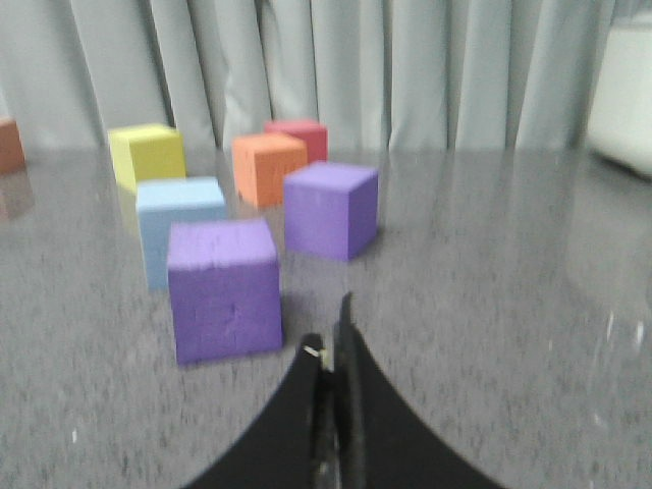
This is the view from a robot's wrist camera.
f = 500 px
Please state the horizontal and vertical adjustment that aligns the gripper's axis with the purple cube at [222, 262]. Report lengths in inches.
2.2 in to the left; 1.5 in down

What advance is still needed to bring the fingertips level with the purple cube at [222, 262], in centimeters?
14.5 cm

